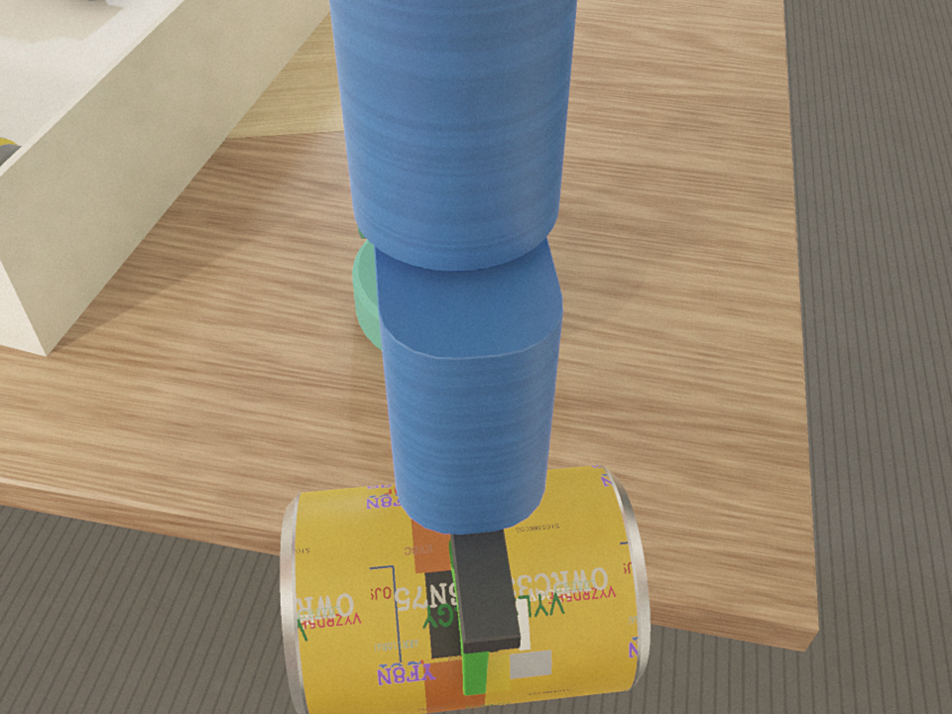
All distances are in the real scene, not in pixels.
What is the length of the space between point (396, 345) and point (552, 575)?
13.2 centimetres

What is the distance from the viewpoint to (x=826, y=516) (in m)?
1.319

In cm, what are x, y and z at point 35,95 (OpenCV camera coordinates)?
(-35.4, -21.0, 75.9)

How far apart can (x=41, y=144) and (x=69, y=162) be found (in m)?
0.028

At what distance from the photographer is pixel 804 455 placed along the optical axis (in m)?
0.541

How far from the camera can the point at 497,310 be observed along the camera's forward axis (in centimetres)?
17.8

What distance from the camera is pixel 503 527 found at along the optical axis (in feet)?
0.699

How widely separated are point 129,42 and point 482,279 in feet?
2.444

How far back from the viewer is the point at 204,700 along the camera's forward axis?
1128 mm

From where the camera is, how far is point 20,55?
31.42 inches

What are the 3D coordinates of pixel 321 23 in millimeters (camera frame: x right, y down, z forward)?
(-139, -300, 848)

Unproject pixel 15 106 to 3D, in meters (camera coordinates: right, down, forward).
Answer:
(-0.365, -0.198, 0.748)

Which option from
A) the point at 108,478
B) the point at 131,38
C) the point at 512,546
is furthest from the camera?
the point at 131,38

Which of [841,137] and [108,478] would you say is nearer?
[108,478]

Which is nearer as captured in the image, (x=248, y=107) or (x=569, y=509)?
(x=569, y=509)

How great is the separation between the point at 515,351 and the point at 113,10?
818 millimetres

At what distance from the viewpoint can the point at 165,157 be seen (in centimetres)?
65.5

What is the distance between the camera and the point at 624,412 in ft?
1.836

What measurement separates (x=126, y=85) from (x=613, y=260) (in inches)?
13.19

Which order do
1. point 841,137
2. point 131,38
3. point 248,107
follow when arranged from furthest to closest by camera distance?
1. point 841,137
2. point 131,38
3. point 248,107

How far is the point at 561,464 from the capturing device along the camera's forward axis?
533 mm

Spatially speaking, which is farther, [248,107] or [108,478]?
[248,107]
